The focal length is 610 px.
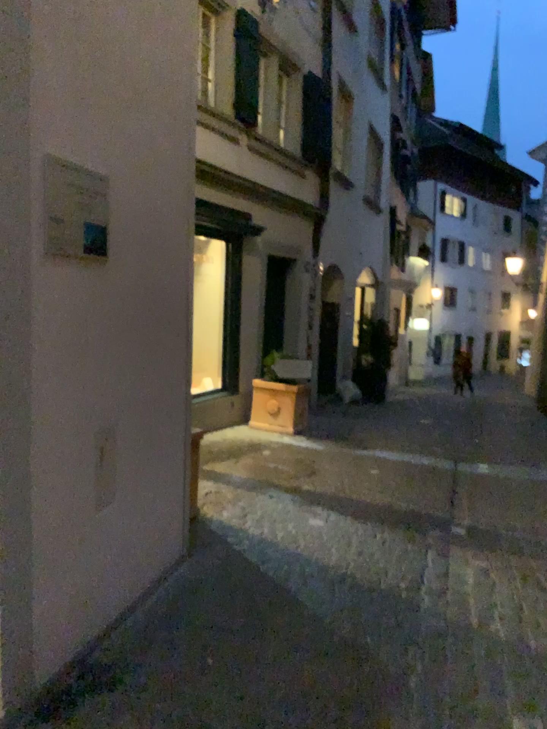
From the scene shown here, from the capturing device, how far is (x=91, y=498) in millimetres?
2191

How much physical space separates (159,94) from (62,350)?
123 centimetres

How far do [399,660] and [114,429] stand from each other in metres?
1.39

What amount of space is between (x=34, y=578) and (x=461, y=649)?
166 cm

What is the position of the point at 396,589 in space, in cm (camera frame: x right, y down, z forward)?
(59, 112, 293)

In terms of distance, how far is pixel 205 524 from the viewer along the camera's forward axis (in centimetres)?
360

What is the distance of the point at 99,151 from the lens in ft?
6.93

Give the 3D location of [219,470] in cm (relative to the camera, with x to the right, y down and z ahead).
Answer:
(-41, 88, 473)

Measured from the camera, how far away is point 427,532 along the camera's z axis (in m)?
3.76

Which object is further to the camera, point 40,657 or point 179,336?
point 179,336

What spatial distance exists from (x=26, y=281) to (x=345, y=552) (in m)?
2.32

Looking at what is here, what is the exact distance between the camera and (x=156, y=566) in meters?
2.80

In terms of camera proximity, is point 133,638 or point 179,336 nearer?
point 133,638

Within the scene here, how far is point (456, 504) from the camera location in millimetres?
4312

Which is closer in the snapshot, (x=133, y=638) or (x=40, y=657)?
(x=40, y=657)

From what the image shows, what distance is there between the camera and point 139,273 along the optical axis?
250cm

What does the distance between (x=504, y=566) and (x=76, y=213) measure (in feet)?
9.13

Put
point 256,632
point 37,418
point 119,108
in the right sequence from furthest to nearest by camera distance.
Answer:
point 256,632
point 119,108
point 37,418

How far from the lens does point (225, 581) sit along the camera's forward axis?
287 cm

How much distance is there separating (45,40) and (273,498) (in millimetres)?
3109

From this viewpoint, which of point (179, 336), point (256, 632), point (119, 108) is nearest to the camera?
point (119, 108)

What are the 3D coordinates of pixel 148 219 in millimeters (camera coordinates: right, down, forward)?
(-518, -572, 2549)

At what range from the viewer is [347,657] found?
2.31 m
